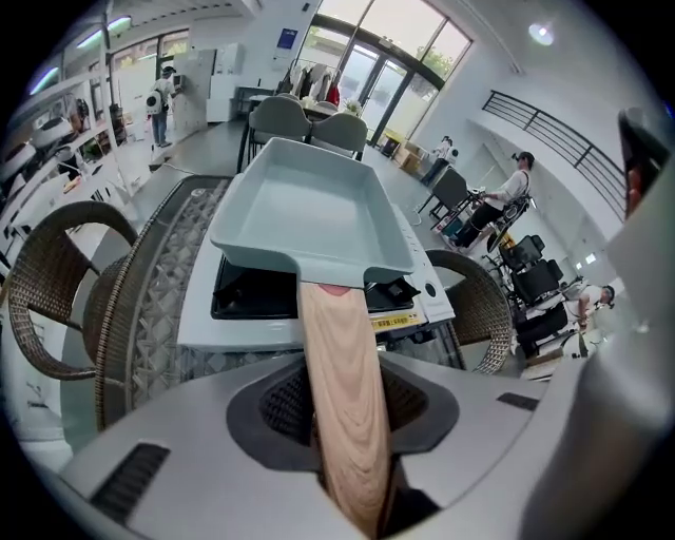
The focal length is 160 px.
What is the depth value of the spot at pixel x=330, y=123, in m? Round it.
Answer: 0.9
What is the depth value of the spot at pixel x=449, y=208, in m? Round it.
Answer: 1.7
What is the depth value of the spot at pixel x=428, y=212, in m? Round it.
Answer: 2.4
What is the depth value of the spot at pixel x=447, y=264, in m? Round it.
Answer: 0.6
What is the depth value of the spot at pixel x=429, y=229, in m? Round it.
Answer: 2.1
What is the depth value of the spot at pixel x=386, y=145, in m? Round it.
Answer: 3.6
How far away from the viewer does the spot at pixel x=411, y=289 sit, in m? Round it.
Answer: 0.2
